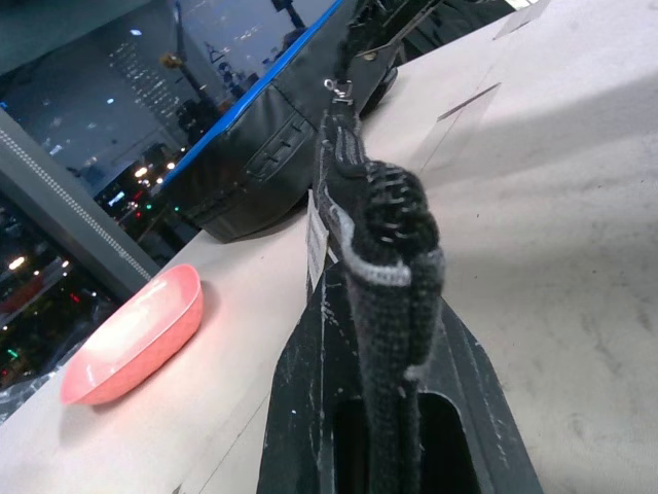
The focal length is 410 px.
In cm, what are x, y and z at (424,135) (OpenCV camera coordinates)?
(9.8, -12.0, 41.9)

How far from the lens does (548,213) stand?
0.217 meters

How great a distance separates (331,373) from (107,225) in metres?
0.834

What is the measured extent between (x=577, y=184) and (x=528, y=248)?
51 millimetres

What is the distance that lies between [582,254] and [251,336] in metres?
0.231

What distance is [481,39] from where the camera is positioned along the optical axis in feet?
1.840

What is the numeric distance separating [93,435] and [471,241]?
0.346 m

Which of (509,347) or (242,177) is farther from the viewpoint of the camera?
(242,177)

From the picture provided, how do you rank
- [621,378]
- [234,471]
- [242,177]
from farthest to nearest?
[242,177] → [234,471] → [621,378]

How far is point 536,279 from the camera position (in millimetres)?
189

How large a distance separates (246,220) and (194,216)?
90mm

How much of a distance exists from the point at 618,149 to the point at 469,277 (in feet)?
0.365

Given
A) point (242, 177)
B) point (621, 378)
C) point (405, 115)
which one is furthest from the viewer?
point (405, 115)

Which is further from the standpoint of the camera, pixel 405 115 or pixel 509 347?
pixel 405 115

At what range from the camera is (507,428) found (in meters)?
0.060

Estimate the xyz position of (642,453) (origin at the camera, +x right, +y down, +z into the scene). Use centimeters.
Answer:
(9.1, 5.9, 11.7)

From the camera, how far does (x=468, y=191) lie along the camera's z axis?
0.283 m

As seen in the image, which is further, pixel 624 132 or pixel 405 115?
pixel 405 115

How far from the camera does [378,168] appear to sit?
0.066m

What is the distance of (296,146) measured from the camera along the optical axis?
430 mm

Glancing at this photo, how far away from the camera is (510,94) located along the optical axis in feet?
1.207

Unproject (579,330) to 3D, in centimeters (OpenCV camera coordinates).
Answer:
(9.8, 3.1, 15.7)

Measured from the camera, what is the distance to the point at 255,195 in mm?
422
